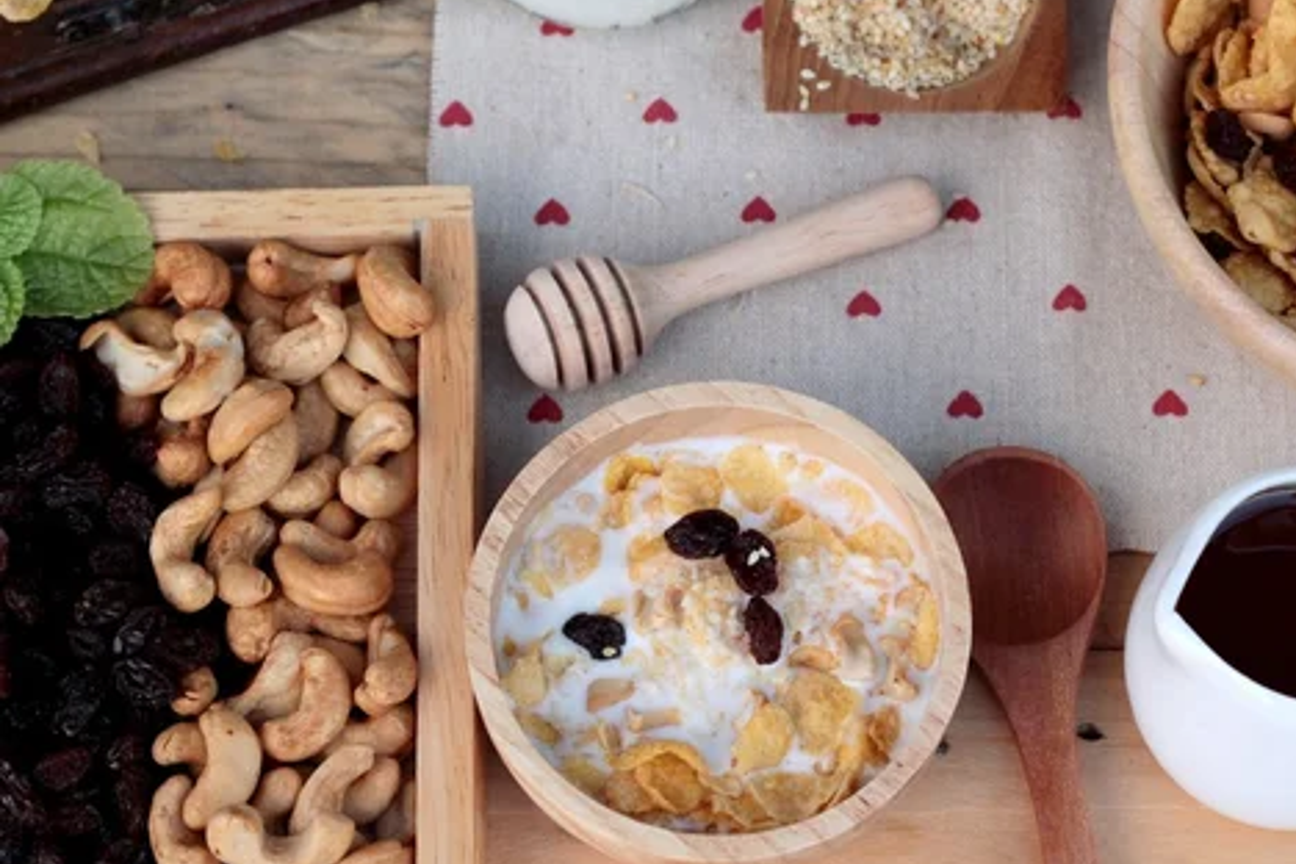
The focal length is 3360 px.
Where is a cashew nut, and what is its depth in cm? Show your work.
Position in the image: (278, 851)
Endpoints: (209, 843), (350, 848)
Size in pixels = √((350 - 209)² + (848 - 843)²) = 141 px
Actual size ≈ 2.9 cm
Distance = focal length × actual size / size in pixels = 3360 × 2.9 / 141 = 69.1 cm
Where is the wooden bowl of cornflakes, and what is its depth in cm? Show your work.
Position in the image: (715, 627)
Endpoints: (477, 688), (959, 566)
Size in pixels = √((959 - 477)² + (688 - 566)²) = 497 px
Actual size ≈ 10.5 cm
Distance = focal length × actual size / size in pixels = 3360 × 10.5 / 497 = 71.0 cm
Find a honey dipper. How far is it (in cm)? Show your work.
Position in the image: (643, 300)
Endpoints: (510, 344), (937, 195)
Size in pixels = √((937 - 510)² + (344 - 195)²) = 452 px
Actual size ≈ 10.1 cm
Distance = focal length × actual size / size in pixels = 3360 × 10.1 / 452 = 75.1 cm
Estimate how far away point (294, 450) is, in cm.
72.0
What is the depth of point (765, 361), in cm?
77.3
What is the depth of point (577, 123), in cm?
79.4
